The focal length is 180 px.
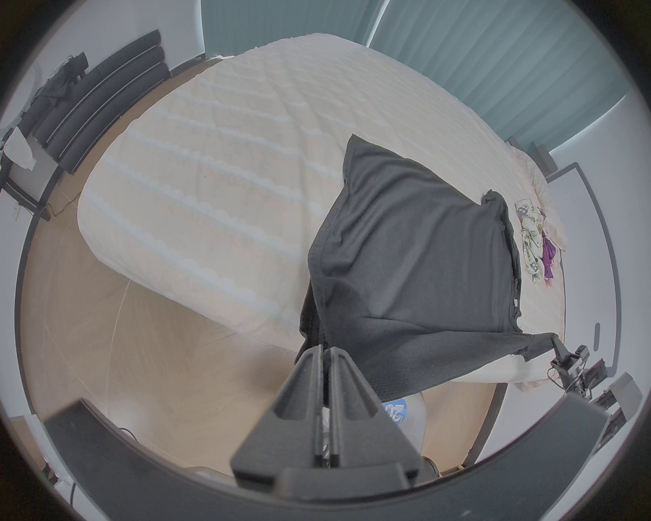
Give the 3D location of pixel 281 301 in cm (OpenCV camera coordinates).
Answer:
(-5.4, 5.0, 21.2)

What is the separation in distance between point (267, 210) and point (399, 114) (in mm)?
485

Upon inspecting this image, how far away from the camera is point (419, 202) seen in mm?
303

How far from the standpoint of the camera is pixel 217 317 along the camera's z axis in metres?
0.207

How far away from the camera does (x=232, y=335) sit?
0.580m

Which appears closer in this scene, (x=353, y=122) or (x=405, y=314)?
(x=405, y=314)

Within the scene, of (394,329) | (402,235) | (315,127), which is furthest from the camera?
(315,127)

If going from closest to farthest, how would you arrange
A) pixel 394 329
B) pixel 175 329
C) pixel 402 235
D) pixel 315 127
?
pixel 394 329 → pixel 402 235 → pixel 315 127 → pixel 175 329

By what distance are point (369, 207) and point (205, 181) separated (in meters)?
0.258

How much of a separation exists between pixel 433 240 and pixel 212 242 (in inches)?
13.93

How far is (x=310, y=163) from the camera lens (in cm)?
27.3

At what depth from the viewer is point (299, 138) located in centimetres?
28.1

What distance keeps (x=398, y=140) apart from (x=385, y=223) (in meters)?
0.251

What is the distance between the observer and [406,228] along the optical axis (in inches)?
10.92

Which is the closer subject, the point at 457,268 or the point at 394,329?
the point at 394,329

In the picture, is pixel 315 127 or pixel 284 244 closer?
pixel 284 244

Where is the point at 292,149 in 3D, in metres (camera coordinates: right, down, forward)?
(-0.056, -0.193, 0.272)

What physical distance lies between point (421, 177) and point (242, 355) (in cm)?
76.5

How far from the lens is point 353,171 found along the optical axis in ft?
0.933

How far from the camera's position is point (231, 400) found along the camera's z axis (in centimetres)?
48.9

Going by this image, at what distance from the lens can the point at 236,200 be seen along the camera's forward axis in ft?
0.747

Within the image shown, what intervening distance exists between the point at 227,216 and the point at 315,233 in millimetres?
126

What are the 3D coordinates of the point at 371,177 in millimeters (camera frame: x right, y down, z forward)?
(82, -144, 285)
